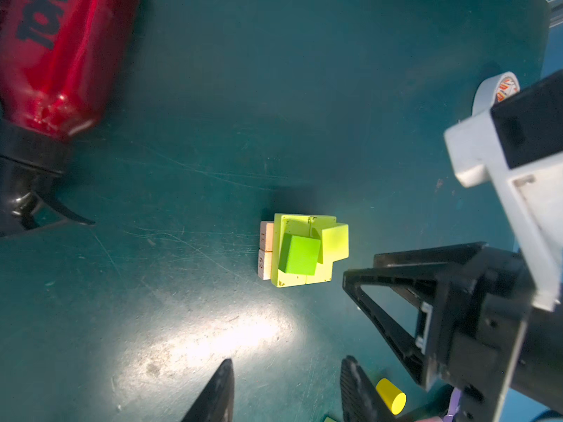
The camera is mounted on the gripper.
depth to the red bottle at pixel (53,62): 122 millimeters
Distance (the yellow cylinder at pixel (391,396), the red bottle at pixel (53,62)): 449 millimeters
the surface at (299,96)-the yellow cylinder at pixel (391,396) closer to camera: The surface at (299,96)
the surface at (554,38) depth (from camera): 458 millimeters
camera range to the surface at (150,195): 182 millimeters
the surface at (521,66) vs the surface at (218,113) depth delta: 224 millimeters
